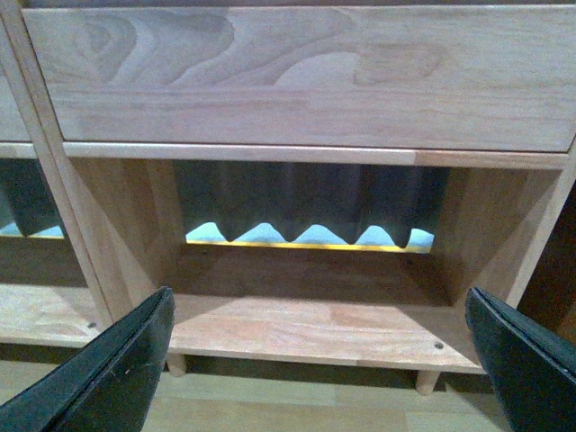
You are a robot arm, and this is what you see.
Could you estimate how far the spot at pixel (132,374) is from the camera?
=> 7.9 cm.
Depth reading at the spot at pixel (227,28)?
=> 33.3 cm.
Tell me the distance from the viewpoint to the spot at pixel (521,227).
=> 44.3 cm.
So how far away from us is the spot at pixel (429,90) in this picture?
=> 34.5 cm.
Answer this for the image: the spot at pixel (439,37) closer to the camera than the spot at pixel (66,127)?
=> Yes.
Between the spot at pixel (521,227) and the spot at pixel (132,374), how far is it?
=> 49.0 cm.
Depth reading at the spot at pixel (388,36)?
=> 32.4 cm.
How far off is the spot at pixel (227,28) from the spot at pixel (66,127)?
=> 21.6 cm.
